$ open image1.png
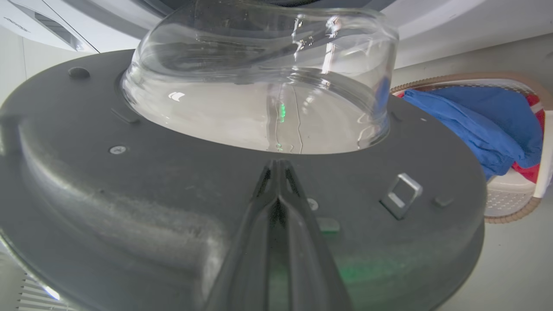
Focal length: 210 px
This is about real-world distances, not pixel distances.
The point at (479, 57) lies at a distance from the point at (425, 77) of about 95 mm.
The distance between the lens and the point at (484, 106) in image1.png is 371 mm.
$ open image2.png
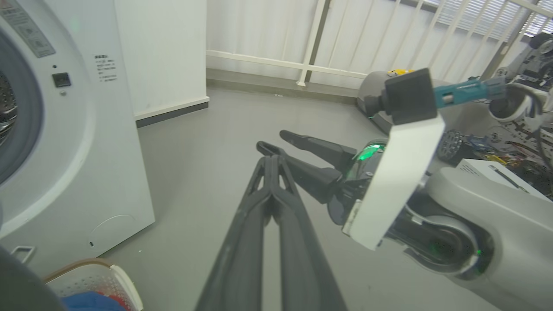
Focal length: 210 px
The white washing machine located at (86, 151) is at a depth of 409 mm.
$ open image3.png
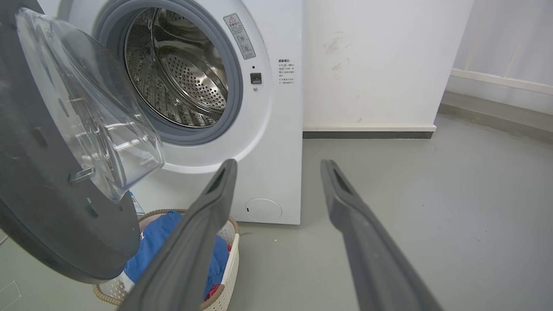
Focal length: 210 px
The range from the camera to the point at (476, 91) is 1356 mm.
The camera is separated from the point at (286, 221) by 678 mm.
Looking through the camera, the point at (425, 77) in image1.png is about 463 mm away.
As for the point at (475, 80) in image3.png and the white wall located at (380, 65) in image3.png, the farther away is the point at (475, 80) in image3.png.
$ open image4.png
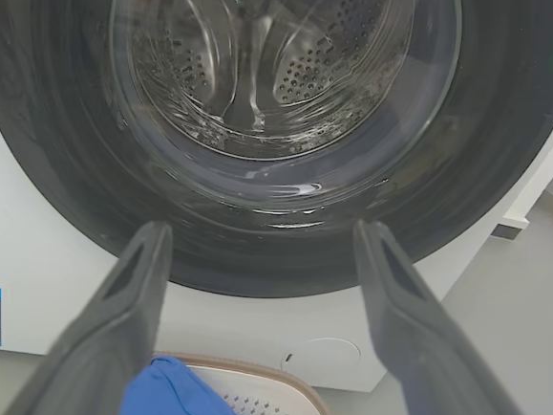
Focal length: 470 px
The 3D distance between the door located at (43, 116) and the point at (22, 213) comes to 135 mm.
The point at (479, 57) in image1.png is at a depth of 398 mm.
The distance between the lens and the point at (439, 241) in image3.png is 630 mm.
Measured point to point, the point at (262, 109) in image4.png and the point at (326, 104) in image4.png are 67 mm apart.
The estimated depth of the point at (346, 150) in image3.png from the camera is 1067 mm.
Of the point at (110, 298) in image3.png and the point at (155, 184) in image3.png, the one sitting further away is the point at (155, 184) in image3.png.
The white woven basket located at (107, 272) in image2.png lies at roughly 448 mm from the camera.
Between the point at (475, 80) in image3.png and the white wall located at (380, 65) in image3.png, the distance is 925 mm.
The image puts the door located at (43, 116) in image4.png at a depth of 390 mm.
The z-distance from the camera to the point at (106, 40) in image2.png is 339 mm.
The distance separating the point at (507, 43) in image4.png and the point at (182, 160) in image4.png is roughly 316 mm.
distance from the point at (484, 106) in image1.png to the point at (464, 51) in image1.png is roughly 116 mm
